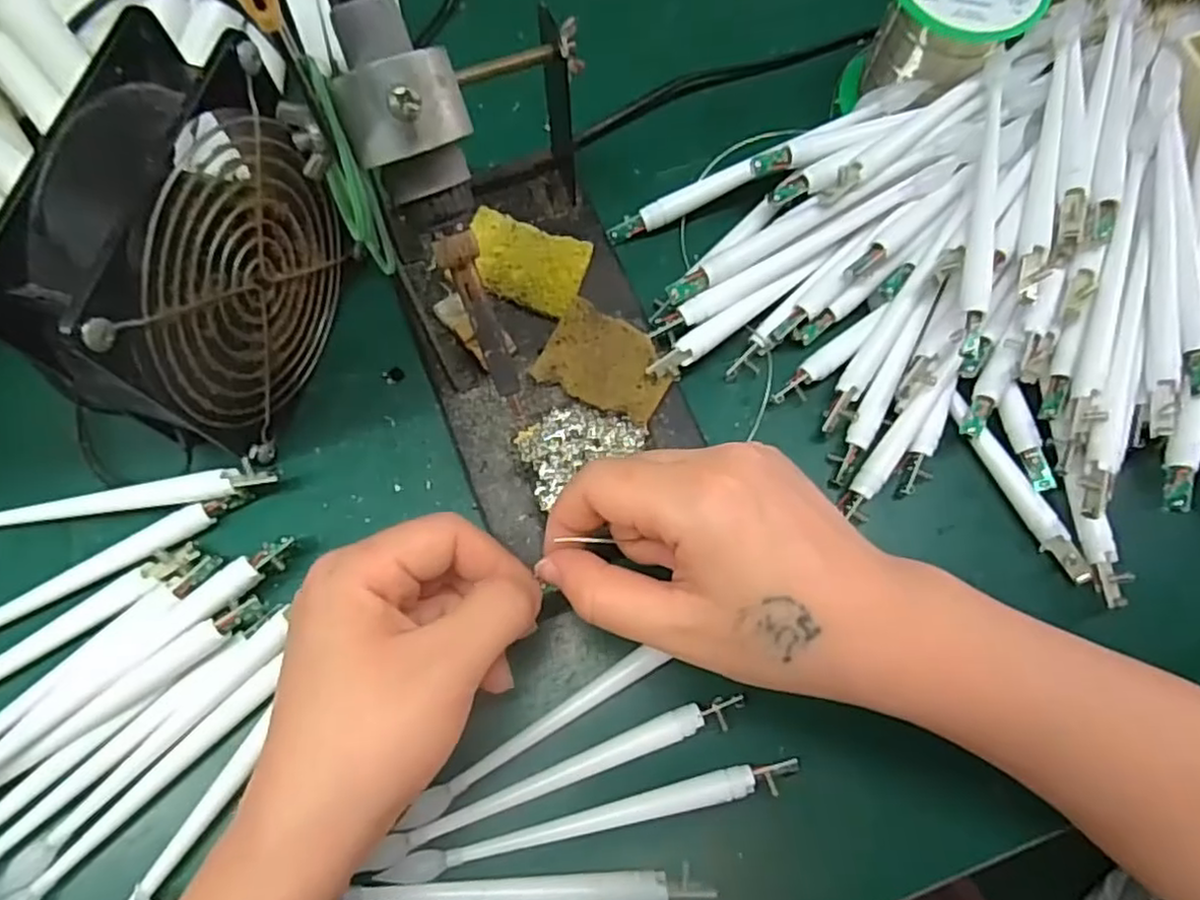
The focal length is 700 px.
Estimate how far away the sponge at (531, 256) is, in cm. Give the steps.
Opposite edges: (469, 228), (588, 269)
True span ≈ 5.7 cm
Apparent span = √((588 − 469)² + (269 − 228)²) = 126 px
Depth = focal length × true span ÷ apparent span = 700 × 5.7 ÷ 126 = 31.7 cm
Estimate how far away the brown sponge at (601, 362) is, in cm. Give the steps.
Opposite edges: (550, 335), (665, 394)
True span ≈ 5.6 cm
Apparent span = √((665 − 550)² + (394 − 335)²) = 129 px
Depth = focal length × true span ÷ apparent span = 700 × 5.6 ÷ 129 = 30.4 cm
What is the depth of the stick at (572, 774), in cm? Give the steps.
Opposite edges: (368, 861), (743, 697)
True span ≈ 15.9 cm
Apparent span = √((743 − 368)² + (861 − 697)²) = 409 px
Depth = focal length × true span ÷ apparent span = 700 × 15.9 ÷ 409 = 27.2 cm
